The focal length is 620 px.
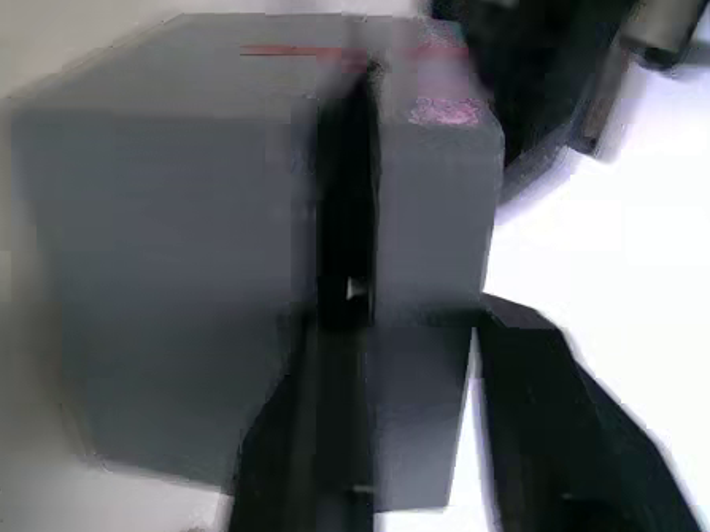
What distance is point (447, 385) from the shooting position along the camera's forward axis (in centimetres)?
9.6

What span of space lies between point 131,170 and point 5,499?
0.05m

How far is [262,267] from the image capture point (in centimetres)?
8.5

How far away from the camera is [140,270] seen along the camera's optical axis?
86mm

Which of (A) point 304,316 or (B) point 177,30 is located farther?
(B) point 177,30

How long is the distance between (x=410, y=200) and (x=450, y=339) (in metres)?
0.02

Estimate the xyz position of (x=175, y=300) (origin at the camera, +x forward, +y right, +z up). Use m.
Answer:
(0.089, -0.026, -0.005)

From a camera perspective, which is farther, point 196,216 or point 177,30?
point 177,30

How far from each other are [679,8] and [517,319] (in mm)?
81

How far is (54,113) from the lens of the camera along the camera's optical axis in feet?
0.25

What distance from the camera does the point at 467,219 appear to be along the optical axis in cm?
8.1

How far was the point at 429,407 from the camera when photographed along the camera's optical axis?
98 millimetres

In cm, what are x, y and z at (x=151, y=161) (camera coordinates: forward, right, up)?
(7.9, -2.6, 1.3)

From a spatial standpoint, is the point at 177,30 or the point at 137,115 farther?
the point at 177,30

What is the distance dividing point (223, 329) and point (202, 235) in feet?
0.05

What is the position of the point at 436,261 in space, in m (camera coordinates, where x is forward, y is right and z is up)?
(0.084, 0.011, 0.001)

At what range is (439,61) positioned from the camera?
106 mm

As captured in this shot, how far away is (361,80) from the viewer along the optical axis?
94 mm

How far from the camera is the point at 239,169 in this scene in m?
0.08
